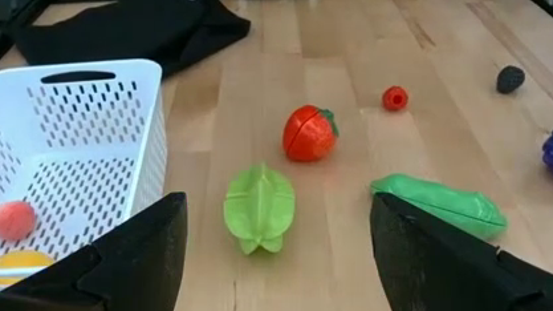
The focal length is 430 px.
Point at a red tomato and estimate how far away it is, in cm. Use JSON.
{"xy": [309, 133], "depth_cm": 34.7}
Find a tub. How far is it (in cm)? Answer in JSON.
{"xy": [13, 170], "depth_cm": 36.1}
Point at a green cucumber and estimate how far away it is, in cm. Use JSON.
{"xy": [439, 202], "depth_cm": 29.2}
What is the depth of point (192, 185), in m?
0.354
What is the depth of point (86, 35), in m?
0.540
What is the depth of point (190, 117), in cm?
42.6
